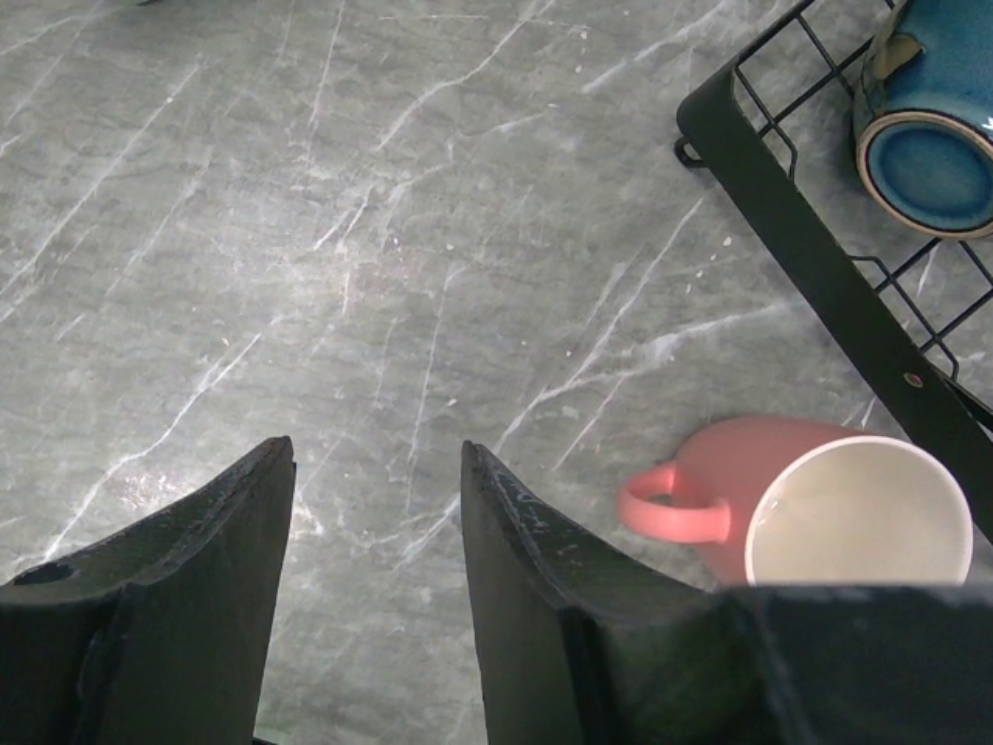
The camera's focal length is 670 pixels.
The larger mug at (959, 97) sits 10 inches from the gripper's fingertips.
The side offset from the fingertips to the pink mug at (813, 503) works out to 8 inches right.
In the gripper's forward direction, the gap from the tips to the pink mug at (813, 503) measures 3 inches.
